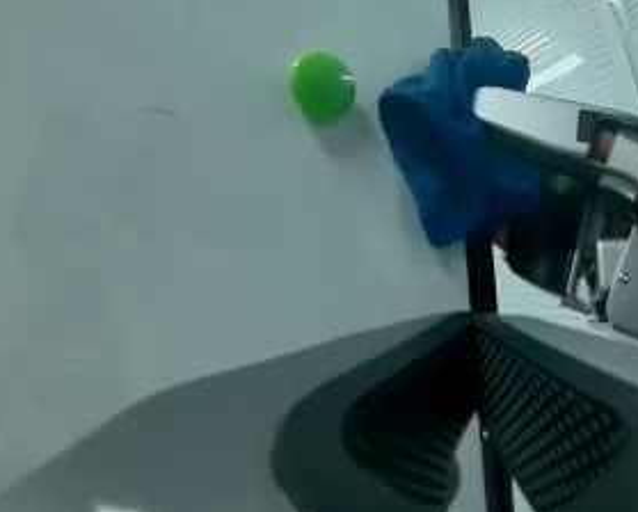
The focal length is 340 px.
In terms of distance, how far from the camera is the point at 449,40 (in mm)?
170

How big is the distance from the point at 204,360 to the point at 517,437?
133 mm

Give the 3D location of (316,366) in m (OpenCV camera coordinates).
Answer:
(-0.001, 0.026, 0.089)

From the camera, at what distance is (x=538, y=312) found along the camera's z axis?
60.1 cm

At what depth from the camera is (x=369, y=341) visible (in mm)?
101

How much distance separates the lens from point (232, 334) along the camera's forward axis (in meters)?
0.170

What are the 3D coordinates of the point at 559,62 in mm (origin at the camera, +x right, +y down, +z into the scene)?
(434, -350, 465)

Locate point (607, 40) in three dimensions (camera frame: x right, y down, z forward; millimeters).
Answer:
(458, -341, 352)

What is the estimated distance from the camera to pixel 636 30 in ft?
0.984

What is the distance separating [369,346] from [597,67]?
0.622 meters

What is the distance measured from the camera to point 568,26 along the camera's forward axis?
1.392 ft

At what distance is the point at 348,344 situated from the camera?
0.101m

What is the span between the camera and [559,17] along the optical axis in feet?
1.442

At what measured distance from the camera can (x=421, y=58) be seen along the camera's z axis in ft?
0.542

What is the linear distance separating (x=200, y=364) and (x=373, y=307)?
83 mm

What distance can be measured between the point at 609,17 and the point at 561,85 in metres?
0.162

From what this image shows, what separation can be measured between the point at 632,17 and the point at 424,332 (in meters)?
0.626
